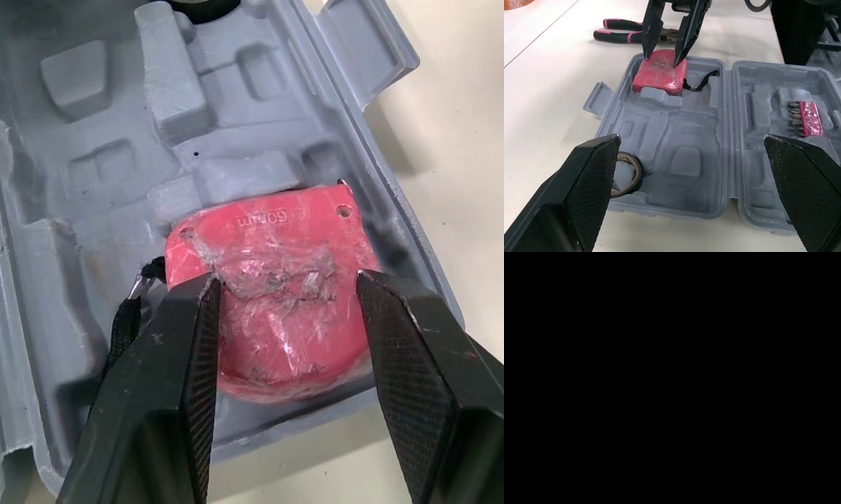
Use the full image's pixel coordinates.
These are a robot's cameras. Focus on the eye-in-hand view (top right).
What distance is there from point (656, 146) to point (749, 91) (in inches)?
4.95

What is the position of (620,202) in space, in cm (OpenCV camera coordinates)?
(-3.9, 5.8, 15.8)

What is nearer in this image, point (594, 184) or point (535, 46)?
point (594, 184)

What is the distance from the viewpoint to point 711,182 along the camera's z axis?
0.176 meters

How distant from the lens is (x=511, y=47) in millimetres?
325

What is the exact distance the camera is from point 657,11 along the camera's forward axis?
24.7 cm

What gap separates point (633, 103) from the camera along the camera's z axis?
23.2cm

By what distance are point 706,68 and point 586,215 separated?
0.234 m

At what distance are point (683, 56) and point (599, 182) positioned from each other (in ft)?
0.625

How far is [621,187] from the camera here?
17.1 centimetres

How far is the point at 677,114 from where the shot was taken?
22.3 cm

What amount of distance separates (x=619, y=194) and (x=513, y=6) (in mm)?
457

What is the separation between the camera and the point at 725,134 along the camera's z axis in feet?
0.653

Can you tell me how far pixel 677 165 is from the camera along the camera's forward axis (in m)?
0.187

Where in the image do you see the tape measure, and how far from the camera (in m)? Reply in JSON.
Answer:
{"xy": [659, 71], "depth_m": 0.246}

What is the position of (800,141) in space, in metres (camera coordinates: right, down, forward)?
(0.051, 0.006, 0.083)

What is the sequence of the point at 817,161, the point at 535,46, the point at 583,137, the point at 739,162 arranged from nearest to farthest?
the point at 817,161
the point at 739,162
the point at 583,137
the point at 535,46

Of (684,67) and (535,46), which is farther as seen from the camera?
(535,46)
